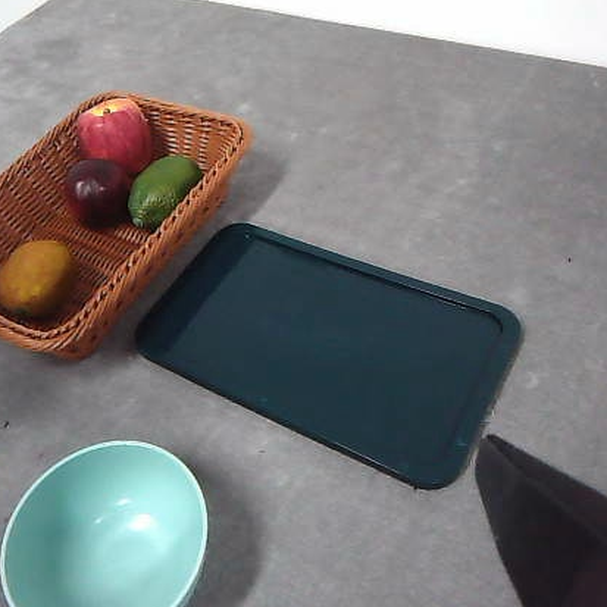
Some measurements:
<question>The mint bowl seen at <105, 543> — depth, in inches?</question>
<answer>16.8 inches.</answer>
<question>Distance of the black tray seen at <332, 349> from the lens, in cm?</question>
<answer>50.4 centimetres.</answer>
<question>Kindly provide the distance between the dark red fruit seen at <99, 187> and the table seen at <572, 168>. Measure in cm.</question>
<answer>42.5 centimetres.</answer>
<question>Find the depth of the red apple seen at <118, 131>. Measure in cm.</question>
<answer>61.6 centimetres.</answer>
